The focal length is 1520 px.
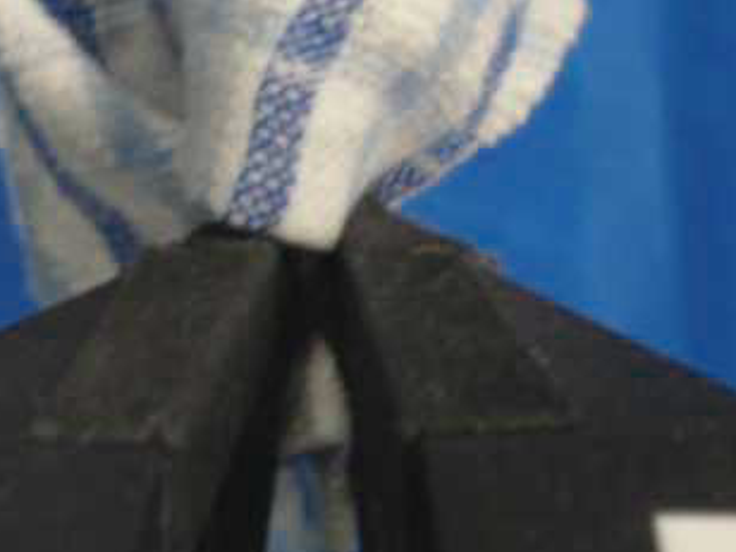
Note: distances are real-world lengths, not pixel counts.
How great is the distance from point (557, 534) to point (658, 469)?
0.40 inches

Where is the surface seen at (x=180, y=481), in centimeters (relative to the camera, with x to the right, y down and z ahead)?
(-1.1, 1.2, 9.3)

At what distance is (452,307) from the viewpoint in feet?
0.39

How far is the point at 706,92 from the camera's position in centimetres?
33.3

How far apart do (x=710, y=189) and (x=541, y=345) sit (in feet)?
0.76

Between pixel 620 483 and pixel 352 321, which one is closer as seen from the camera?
pixel 620 483

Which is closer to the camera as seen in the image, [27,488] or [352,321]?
[27,488]

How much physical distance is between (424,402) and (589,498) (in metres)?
0.02

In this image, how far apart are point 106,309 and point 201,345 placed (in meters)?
0.01

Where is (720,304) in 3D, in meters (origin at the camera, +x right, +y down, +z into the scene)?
(0.075, 0.006, 0.329)

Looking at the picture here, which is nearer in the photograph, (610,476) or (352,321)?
(610,476)

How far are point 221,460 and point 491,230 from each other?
0.737 ft

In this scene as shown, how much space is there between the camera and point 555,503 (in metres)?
0.09

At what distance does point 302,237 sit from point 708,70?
22.1 cm

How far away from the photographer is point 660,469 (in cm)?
9.0

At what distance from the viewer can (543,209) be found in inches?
12.98

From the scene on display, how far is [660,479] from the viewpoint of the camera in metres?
0.09

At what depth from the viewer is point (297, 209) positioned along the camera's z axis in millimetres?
130

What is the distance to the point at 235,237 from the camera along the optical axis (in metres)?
0.13

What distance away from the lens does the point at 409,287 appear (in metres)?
0.12

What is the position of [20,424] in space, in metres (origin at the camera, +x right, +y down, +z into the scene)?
(-0.022, 0.009, 0.095)
